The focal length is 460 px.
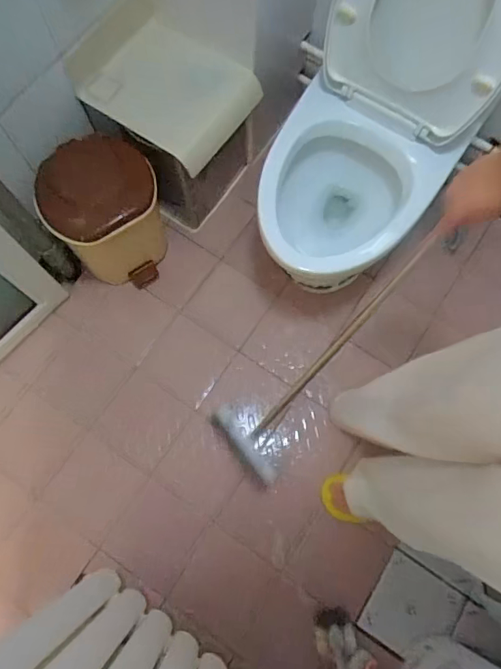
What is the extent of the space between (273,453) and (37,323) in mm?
697

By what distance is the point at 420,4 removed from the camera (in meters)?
0.839

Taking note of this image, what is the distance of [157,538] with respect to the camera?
1.131 meters

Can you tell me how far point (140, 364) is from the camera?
1264 mm

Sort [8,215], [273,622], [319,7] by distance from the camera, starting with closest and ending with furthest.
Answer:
[8,215] < [273,622] < [319,7]

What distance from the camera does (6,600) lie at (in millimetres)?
1110

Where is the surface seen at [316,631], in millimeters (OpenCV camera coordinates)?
(148, 670, 1041)

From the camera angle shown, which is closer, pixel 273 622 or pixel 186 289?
pixel 273 622

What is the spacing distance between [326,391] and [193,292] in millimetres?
461

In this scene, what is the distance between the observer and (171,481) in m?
1.189

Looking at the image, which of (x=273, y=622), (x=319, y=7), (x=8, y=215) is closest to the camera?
(x=8, y=215)

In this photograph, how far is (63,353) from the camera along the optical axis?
4.102 feet

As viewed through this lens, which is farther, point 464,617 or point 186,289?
point 186,289

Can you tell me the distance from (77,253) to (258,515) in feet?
2.650

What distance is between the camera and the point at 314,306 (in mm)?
1285

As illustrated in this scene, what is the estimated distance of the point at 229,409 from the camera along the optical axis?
3.897 feet

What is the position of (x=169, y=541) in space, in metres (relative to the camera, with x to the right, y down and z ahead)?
(-0.200, 0.509, 1.133)

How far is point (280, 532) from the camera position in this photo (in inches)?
45.43

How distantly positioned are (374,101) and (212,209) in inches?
20.07

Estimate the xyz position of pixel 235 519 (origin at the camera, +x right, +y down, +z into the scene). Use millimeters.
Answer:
(-37, 469, 1169)

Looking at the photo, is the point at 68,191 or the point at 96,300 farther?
the point at 96,300

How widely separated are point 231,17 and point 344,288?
0.766 m

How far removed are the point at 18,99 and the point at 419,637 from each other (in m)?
1.435
